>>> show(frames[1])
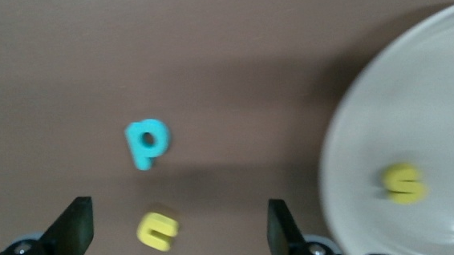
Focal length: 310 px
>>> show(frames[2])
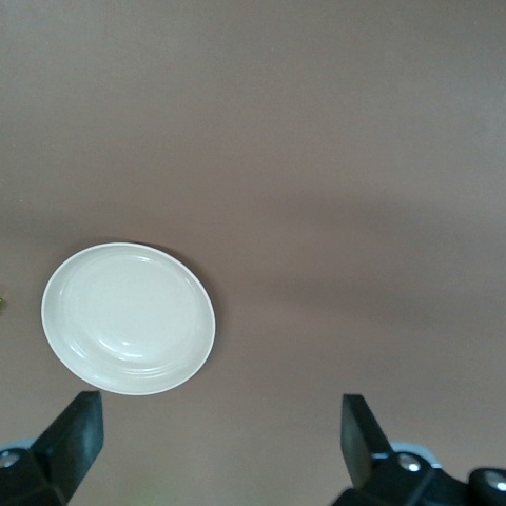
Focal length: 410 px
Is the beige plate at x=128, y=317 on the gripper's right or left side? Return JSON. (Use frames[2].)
{"result": "left"}
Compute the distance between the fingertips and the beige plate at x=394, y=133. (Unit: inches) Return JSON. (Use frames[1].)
{"result_in": 5.3}
